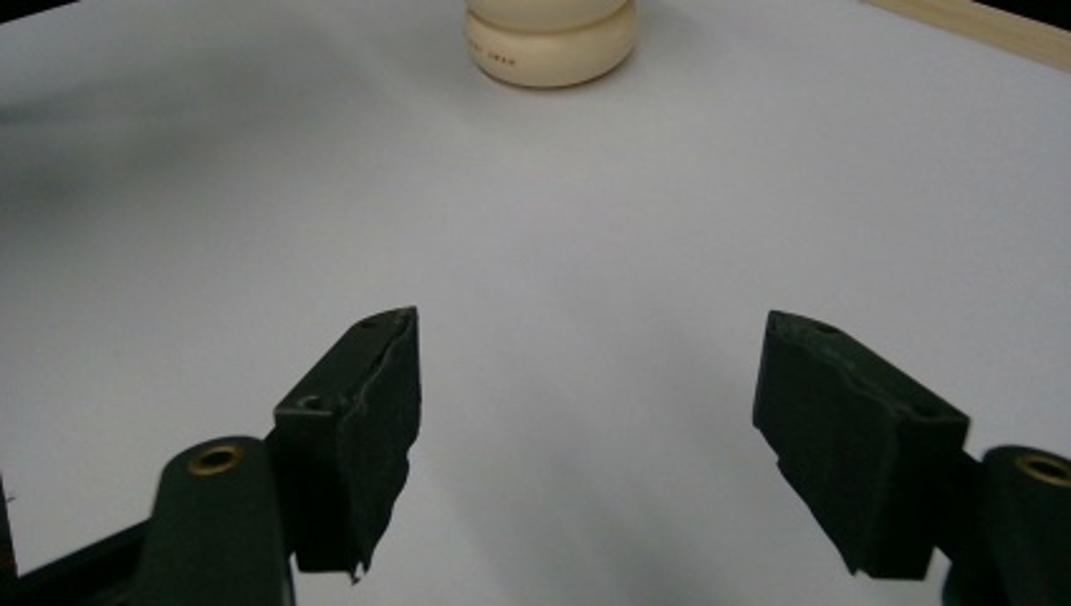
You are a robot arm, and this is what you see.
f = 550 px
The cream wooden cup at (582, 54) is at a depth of 295 mm.
